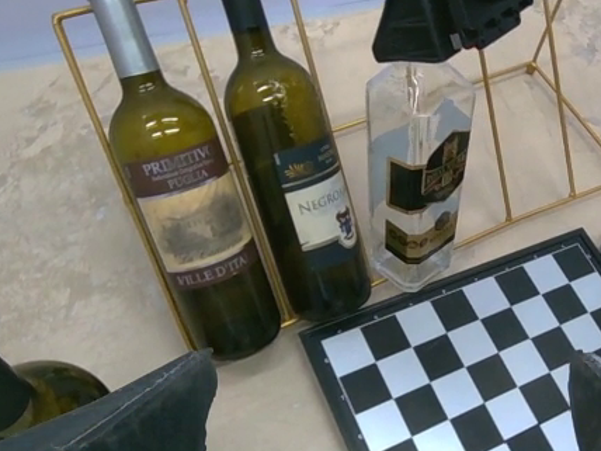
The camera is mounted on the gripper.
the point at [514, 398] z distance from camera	0.495 metres
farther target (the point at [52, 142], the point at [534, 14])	the point at [534, 14]
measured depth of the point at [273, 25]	0.769 metres
